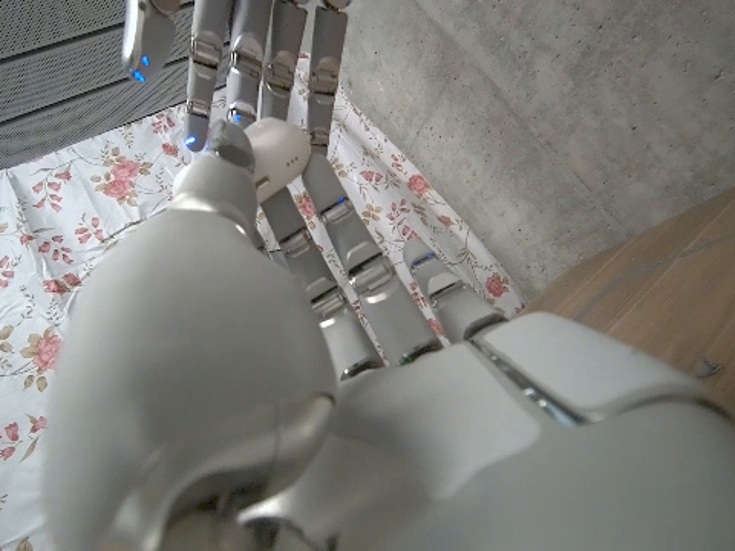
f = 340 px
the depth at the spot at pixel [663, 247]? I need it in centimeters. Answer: 56.8 centimeters
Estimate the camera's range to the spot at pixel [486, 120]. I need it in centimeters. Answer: 86.9 centimeters
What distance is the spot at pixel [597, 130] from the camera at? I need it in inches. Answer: 28.1 inches
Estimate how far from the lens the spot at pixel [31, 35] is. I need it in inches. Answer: 40.2 inches
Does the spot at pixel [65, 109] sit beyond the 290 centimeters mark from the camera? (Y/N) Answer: N
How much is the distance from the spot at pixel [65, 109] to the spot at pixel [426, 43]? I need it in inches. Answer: 55.3 inches
